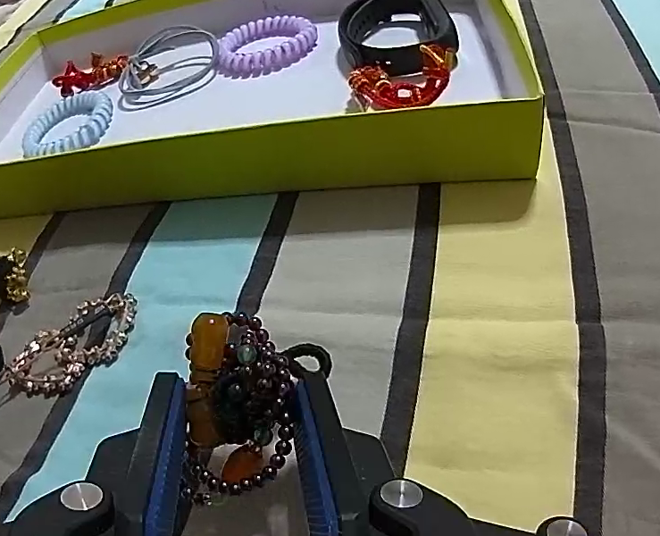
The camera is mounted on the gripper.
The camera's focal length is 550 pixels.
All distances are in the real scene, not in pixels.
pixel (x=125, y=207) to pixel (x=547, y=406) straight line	17.3 cm.
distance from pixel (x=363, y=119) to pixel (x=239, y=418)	10.3 cm.
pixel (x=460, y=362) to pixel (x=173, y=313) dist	9.2 cm.
